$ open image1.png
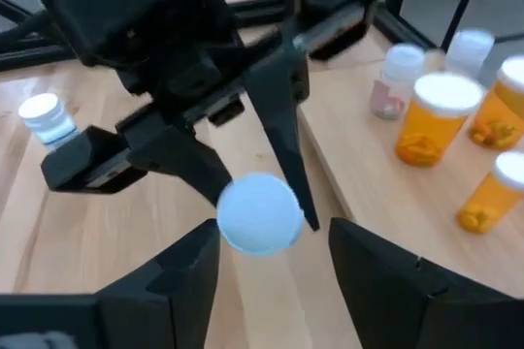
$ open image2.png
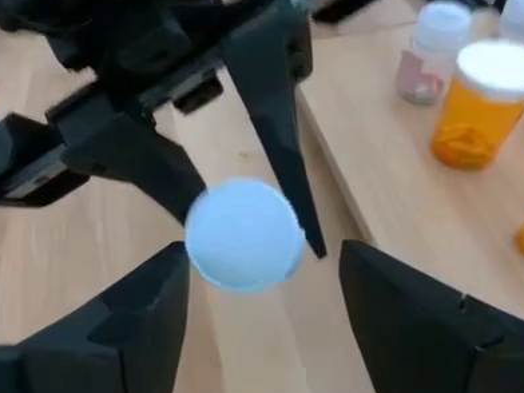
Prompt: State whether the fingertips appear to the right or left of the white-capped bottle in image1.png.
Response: left

